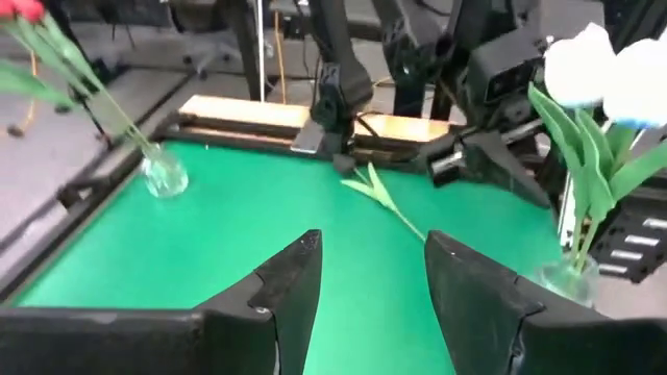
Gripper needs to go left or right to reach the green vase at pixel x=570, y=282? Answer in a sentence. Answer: Relative to the end effector, the green vase at pixel x=570, y=282 falls on the right.
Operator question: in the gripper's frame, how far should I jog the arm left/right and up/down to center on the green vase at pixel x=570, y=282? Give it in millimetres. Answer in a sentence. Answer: In gripper coordinates, pointing the fingers straight at the green vase at pixel x=570, y=282 calls for a shift of 212 millimetres to the right and 136 millimetres down.
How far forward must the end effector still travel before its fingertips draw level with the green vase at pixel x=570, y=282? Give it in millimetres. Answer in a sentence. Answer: Along the gripper's pointing direction, the green vase at pixel x=570, y=282 lies ahead of the fingertips by 174 millimetres.
